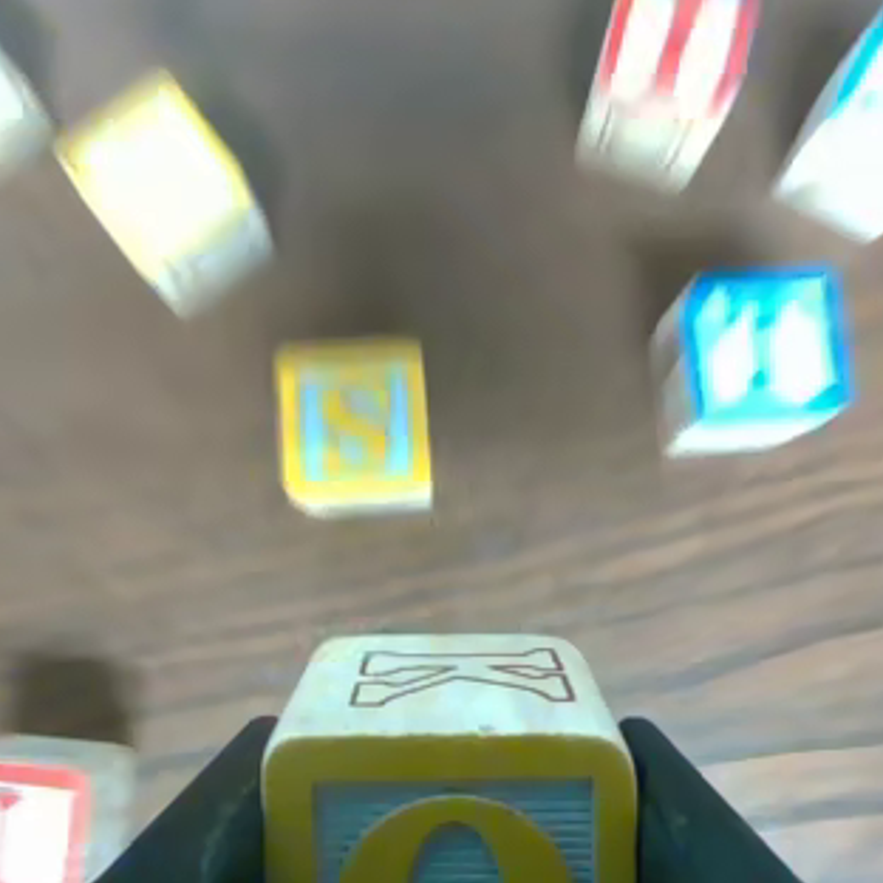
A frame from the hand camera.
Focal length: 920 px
If the photo is cropped starting at the lower edge, would the umbrella cube at <18, 833> be removed before the yellow-faced cube at <151, 162>? Answer: yes
With the camera turning leftward, would whatever is at the centre of the current view leave the shot earlier or later than the umbrella cube at <18, 833>? Answer: earlier
Which wording, farther from or closer to, turns 'the umbrella cube at <18, 833> is ___ the lens than the wooden cube at <445, 771>' into a correct statement? Answer: farther from
Of the two ends of the x-interval covering the yellow-faced cube at <151, 162> and the umbrella cube at <18, 833>, which, right or left, is set by the yellow-faced cube at <151, 162>? Answer: right
If a sensor reports each object's distance from the lens in meters, which reading would be lower, the umbrella cube at <18, 833> or the wooden cube at <445, 771>? Answer: the wooden cube
One person says the wooden cube at <445, 771> is left of the yellow-faced cube at <151, 162> in the camera view; another says right. Which word did the correct person use: left or right? Answer: right
